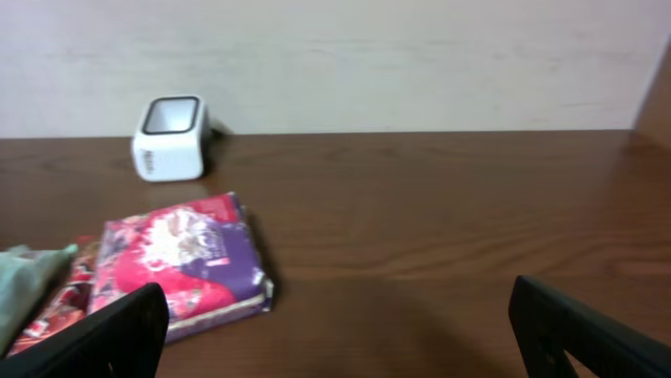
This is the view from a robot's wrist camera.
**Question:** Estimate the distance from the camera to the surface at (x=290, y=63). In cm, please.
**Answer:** ~55.5 centimeters

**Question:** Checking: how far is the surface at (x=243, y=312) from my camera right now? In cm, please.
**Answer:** ~26.7 centimeters

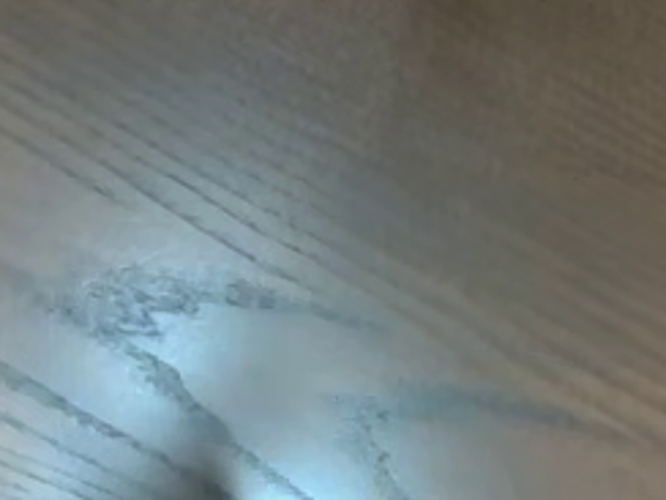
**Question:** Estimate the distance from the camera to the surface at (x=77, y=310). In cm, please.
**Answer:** ~31.2 centimeters

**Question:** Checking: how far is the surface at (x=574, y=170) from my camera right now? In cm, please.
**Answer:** ~29.3 centimeters

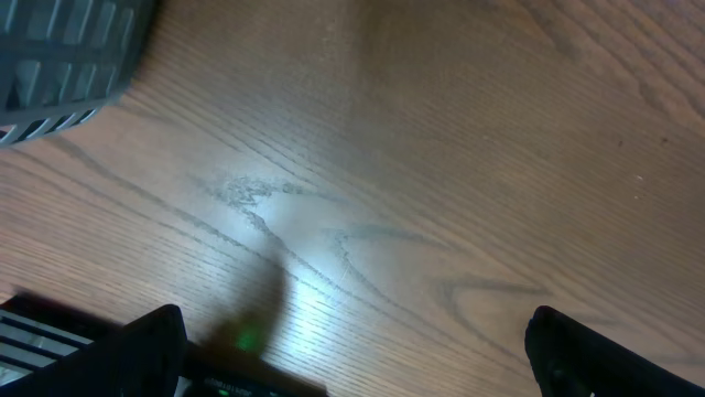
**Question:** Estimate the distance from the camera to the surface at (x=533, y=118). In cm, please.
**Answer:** ~29.3 centimeters

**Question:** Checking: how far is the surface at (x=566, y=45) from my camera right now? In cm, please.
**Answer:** ~27.8 centimeters

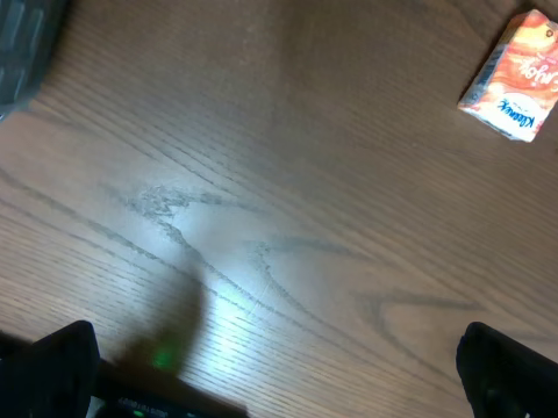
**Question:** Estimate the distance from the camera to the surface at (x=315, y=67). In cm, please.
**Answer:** ~27.9 centimeters

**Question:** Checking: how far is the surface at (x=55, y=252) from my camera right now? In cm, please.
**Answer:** ~31.3 centimeters

